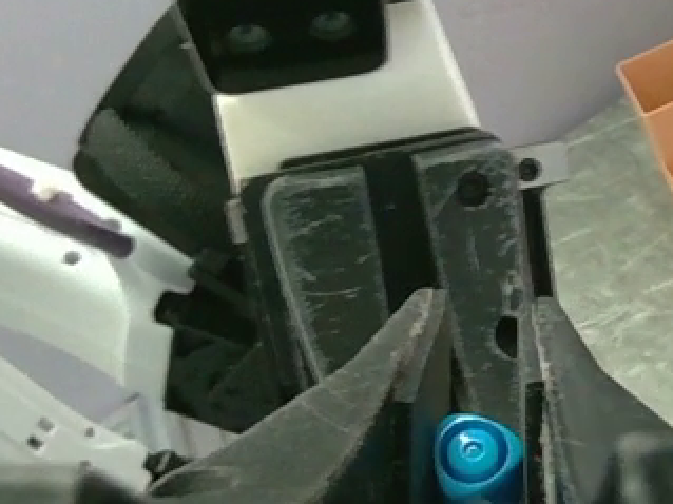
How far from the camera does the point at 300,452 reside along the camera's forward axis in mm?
86

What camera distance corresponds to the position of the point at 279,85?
0.214m

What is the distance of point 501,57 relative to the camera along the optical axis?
79.6cm

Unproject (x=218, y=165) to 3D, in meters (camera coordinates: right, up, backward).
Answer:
(-0.033, 0.026, -0.281)

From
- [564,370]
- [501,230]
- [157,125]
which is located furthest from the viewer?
[157,125]

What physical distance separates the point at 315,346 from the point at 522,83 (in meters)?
0.662

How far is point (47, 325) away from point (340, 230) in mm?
192

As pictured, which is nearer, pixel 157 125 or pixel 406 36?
pixel 406 36

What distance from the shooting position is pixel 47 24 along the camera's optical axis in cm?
68.9

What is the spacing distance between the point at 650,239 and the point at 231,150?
52.8 centimetres

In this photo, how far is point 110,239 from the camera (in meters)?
0.331

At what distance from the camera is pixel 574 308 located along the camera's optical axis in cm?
66.6

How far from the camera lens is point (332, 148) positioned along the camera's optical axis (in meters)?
0.217

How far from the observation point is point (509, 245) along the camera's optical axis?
195 mm

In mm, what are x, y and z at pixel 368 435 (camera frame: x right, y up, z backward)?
(3, -17, -89)

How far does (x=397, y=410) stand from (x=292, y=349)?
0.111 meters

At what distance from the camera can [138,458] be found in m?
0.506

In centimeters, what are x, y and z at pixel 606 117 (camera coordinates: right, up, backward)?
(25.0, 12.5, -81.6)

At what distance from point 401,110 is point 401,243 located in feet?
0.112

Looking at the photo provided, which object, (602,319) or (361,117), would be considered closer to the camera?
(361,117)

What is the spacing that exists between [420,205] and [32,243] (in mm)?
184

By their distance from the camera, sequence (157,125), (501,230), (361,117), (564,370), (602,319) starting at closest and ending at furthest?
(564,370)
(501,230)
(361,117)
(157,125)
(602,319)

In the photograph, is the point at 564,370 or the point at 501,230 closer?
the point at 564,370
